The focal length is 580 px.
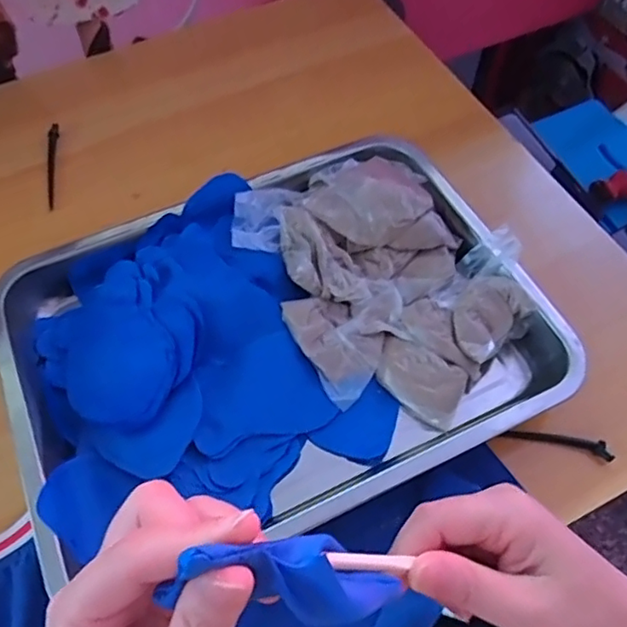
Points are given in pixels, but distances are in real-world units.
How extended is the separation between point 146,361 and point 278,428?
3.97 inches

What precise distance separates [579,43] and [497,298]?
1032 millimetres

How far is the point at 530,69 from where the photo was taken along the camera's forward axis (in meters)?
1.33

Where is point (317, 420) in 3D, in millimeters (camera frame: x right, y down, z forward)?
(3, 72, 392)

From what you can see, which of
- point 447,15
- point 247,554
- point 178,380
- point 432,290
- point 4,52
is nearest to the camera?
point 247,554

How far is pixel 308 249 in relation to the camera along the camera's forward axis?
433mm

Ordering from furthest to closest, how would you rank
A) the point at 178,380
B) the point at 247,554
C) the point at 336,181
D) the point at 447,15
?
the point at 447,15
the point at 336,181
the point at 178,380
the point at 247,554

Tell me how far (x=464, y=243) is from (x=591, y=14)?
0.99 m

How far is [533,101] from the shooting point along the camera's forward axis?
1.32 meters

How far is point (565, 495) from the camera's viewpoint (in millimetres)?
396

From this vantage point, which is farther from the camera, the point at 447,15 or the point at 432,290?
the point at 447,15

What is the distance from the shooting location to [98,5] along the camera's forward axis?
2.067ft

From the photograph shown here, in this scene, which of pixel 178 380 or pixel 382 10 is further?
pixel 382 10

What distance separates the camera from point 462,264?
17.44 inches

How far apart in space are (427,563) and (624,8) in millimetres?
1202

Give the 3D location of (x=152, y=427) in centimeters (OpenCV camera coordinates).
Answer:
(-10.3, 7.2, 36.9)

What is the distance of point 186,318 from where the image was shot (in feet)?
1.34

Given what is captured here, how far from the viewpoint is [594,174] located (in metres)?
0.68

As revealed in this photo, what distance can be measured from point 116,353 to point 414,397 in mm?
210

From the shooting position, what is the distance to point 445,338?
1.319ft

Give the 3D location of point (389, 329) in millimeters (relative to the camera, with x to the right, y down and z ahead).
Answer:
(55, 11, 416)

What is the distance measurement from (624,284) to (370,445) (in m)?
0.26

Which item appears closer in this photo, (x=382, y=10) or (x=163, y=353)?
(x=163, y=353)
